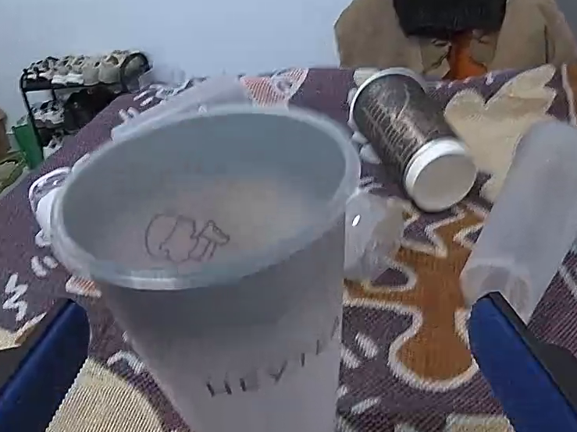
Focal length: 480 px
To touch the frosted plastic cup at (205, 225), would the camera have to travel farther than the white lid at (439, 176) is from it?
no
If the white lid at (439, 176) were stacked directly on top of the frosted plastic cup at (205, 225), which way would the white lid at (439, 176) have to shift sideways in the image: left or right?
left
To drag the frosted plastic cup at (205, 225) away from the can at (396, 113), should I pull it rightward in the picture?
no
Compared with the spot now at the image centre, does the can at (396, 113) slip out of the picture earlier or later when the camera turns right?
later
